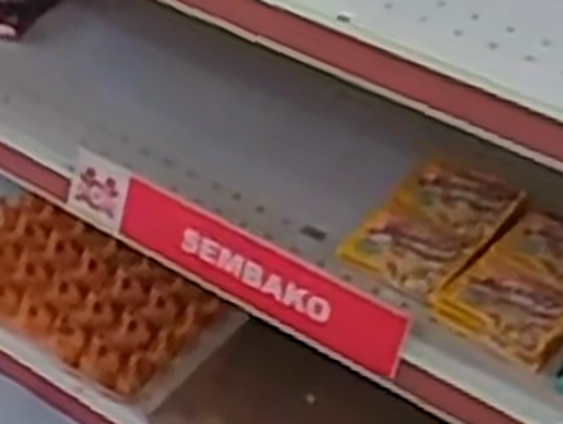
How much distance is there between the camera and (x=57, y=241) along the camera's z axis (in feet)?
4.427

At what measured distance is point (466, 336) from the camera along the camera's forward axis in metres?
0.935

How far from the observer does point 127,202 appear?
101.2 cm

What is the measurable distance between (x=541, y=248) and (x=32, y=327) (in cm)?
53.1

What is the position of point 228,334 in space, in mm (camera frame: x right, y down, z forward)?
(-53, 122, 1262)

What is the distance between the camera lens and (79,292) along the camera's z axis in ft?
4.319

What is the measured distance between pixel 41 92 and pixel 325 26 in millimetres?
401

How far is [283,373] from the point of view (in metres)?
1.260

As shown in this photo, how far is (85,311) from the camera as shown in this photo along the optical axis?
50.83 inches

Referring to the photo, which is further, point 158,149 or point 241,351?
point 241,351

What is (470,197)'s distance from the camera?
3.479ft

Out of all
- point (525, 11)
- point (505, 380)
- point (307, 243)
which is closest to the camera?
point (525, 11)

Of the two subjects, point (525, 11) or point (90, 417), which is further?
point (90, 417)

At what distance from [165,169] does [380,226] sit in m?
0.181

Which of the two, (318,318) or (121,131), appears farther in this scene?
(121,131)

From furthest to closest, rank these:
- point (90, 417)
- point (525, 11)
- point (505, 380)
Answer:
point (90, 417) > point (505, 380) > point (525, 11)

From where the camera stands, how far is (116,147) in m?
1.070

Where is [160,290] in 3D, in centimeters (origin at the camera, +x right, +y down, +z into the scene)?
(-12.4, 8.1, 129.9)

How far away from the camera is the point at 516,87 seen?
0.776 m

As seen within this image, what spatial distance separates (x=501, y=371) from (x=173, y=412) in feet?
1.331

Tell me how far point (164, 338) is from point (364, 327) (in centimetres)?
35.2

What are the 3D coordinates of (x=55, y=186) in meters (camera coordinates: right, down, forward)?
(-0.191, -0.022, 1.063)

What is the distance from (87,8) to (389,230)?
410 millimetres
